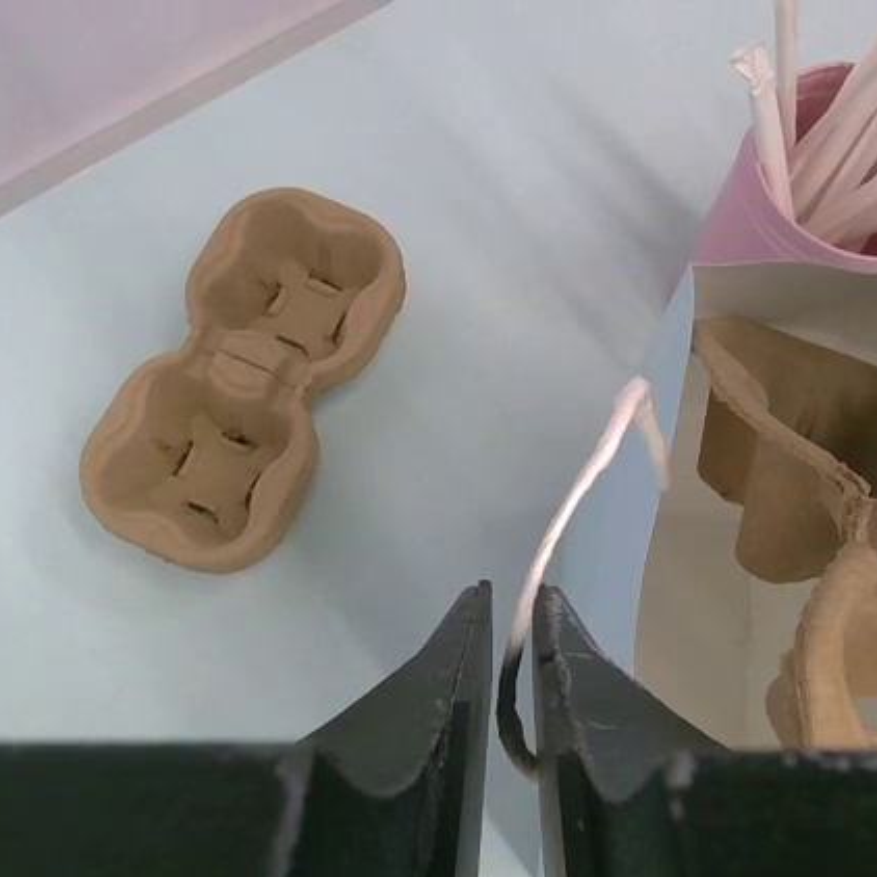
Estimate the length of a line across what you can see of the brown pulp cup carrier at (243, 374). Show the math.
Actual span: about 21.2 cm
Edges: (153, 554), (330, 201)
Span in the image = sqrt((330 - 153)^2 + (554 - 201)^2) = 395 px
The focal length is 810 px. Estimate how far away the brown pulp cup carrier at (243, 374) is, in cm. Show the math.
Distance = focal length * actual span / span in the image = 810 * 21.2 / 395 = 43.5 cm
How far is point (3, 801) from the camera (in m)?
0.033
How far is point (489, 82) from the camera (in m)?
0.554
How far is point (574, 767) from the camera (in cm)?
6.9
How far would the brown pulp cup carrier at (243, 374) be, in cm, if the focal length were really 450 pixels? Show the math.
Distance = focal length * actual span / span in the image = 450 * 21.2 / 395 = 24.2 cm
